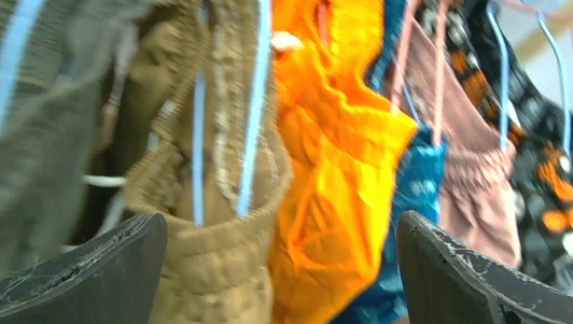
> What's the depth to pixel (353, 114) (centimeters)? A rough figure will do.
34
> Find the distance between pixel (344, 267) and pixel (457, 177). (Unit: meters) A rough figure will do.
0.12
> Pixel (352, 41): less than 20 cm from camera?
No.
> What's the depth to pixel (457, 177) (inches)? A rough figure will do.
14
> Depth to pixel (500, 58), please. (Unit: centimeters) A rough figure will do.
54
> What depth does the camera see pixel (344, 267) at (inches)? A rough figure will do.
13
